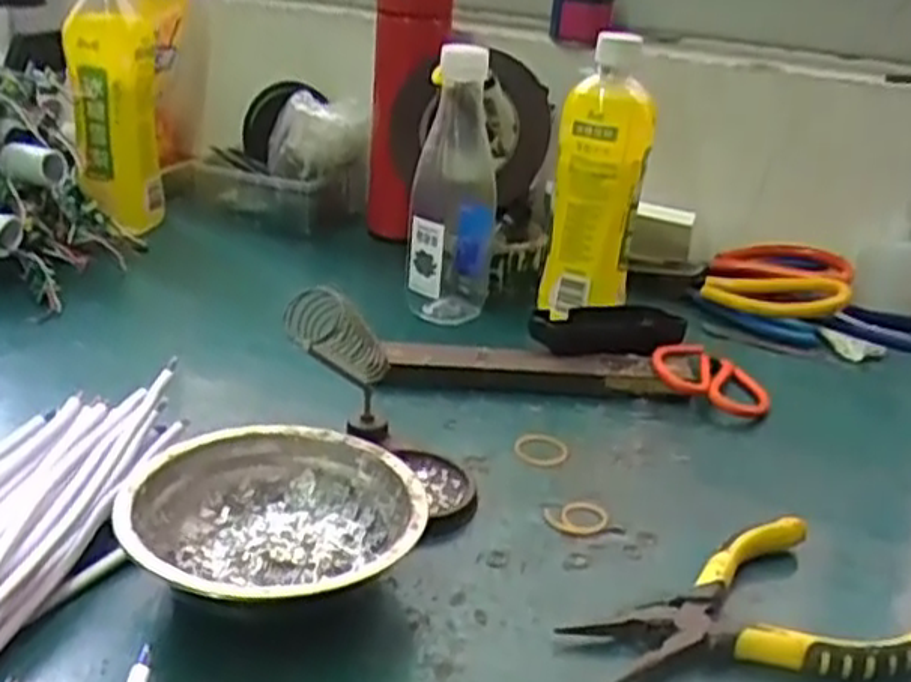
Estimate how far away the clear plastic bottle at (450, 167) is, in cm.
67.6
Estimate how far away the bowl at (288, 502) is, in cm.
41.7
